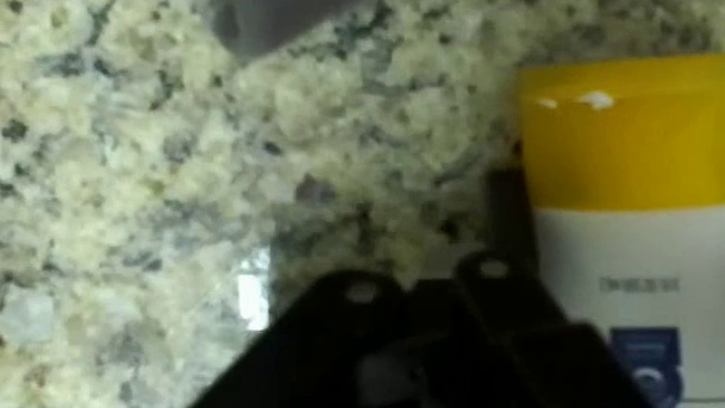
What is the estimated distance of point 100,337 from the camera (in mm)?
169

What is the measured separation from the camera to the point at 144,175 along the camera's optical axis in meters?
0.167

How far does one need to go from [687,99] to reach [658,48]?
0.029 metres

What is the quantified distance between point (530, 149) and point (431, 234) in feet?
0.087

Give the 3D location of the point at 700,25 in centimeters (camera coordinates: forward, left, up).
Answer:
(16.4, -6.7, 3.5)

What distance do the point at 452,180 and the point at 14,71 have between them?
0.081 m

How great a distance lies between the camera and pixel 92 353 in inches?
6.66

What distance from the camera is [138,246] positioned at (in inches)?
6.60

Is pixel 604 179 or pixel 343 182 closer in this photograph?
pixel 604 179

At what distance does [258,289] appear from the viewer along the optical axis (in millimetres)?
168

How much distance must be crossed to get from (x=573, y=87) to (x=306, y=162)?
0.171ft

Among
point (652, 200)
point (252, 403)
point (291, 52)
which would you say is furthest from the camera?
point (291, 52)

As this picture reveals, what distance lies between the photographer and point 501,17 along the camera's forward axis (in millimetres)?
165

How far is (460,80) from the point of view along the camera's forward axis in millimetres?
165

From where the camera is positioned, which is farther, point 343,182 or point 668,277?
point 343,182

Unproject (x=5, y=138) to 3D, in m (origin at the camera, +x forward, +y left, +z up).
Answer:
(0.166, 0.063, 0.012)

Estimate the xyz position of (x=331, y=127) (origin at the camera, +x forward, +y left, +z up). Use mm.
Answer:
(166, 6, 14)

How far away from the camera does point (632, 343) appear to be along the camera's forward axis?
0.146m

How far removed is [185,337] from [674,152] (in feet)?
0.308

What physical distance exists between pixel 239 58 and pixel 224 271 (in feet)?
0.130

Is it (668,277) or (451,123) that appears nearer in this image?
(668,277)

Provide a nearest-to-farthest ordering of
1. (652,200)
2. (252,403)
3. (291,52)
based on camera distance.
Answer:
(252,403) → (652,200) → (291,52)

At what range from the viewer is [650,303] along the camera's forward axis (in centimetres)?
14.3
